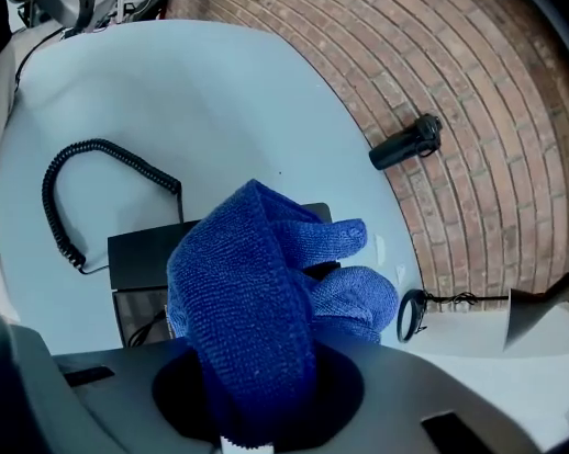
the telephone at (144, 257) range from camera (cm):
10.0
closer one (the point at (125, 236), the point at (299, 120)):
point at (125, 236)
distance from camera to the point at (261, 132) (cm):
25.0
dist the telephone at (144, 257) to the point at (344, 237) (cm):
14.1
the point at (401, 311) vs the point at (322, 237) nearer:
point at (322, 237)
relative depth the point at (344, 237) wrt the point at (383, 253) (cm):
-28.5
